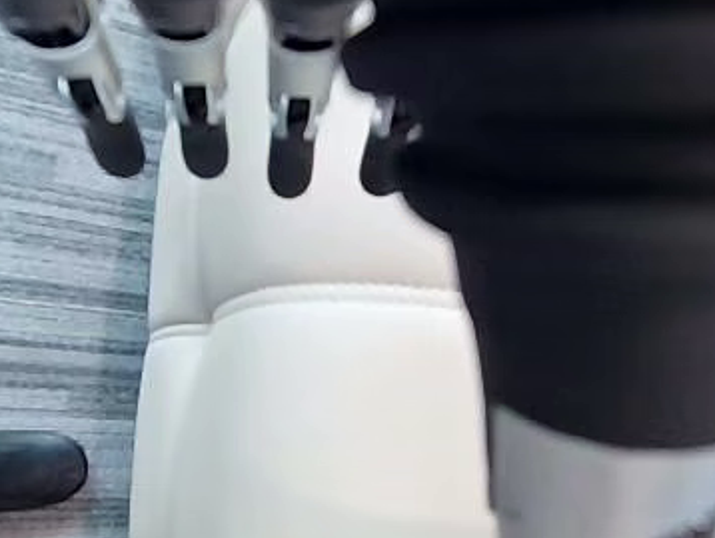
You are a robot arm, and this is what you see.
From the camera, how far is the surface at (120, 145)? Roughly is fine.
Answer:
15 cm
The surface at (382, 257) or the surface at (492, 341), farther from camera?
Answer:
The surface at (382, 257)
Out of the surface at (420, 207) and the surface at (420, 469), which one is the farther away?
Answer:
The surface at (420, 469)
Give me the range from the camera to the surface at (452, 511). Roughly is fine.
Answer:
25 cm
